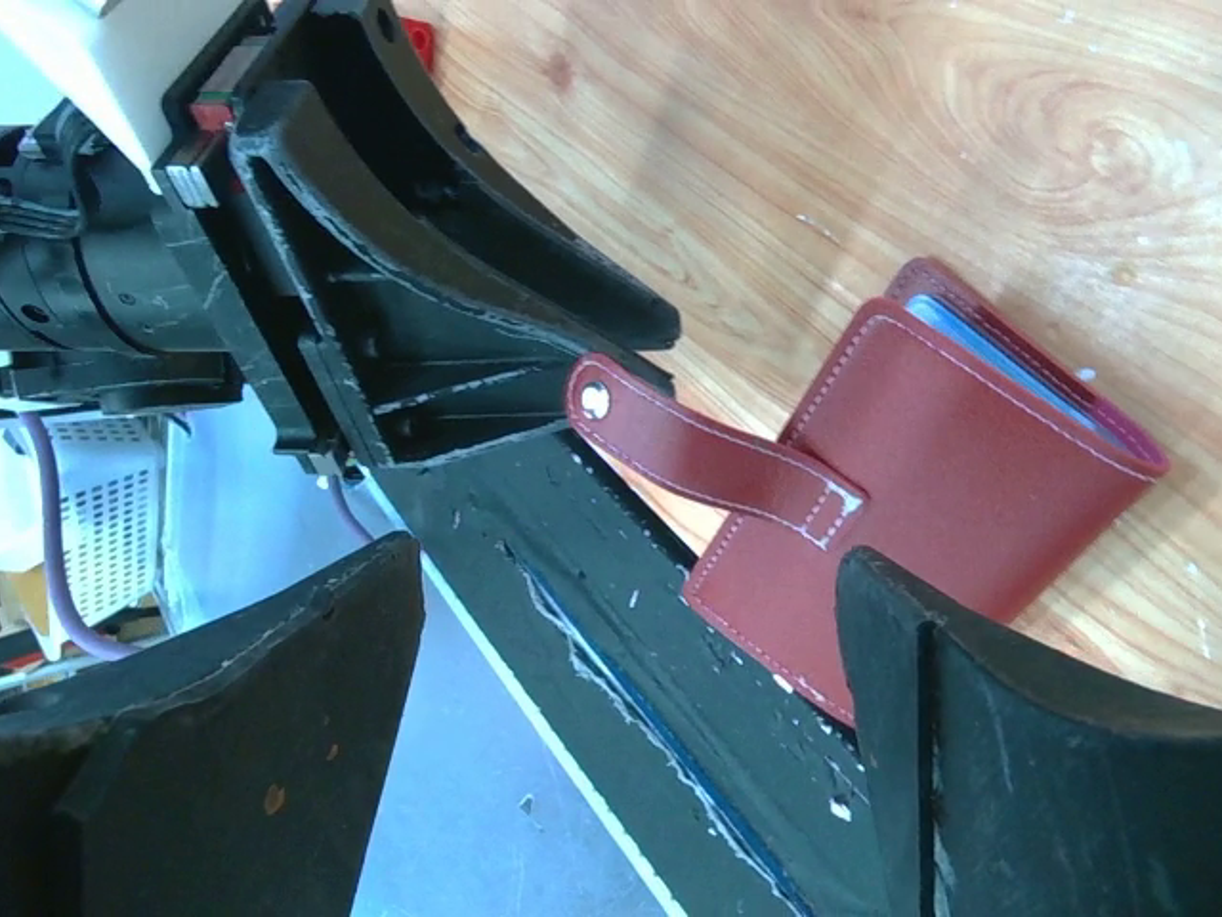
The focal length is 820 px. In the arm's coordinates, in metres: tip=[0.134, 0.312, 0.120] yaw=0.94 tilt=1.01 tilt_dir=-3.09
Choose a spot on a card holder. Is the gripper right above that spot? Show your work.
Card holder: at (951, 469)
Going straight down, the gripper lands at: (837, 496)
Error right in the image ≈ 0.025 m
Error up in the image ≈ 0.008 m
Image right, in the arm's axes = (cos(yaw), sin(yaw)) = (cos(0.94), sin(0.94)) = (0.590, 0.808)
Image up, in the arm's axes = (-sin(yaw), cos(yaw)) = (-0.808, 0.590)
Move = error right * image right + error up * image up = 0.025 * (0.590, 0.808) + 0.008 * (-0.808, 0.590) = (0.008, 0.025) m
Target = tip + move = (0.134, 0.312) + (0.008, 0.025) = (0.142, 0.337) m
Length of the move = sqrt(0.008^2 + 0.025^2) = 0.026 m
Lined up (within 0.02 m)? 0.026 >= 0.02, so no
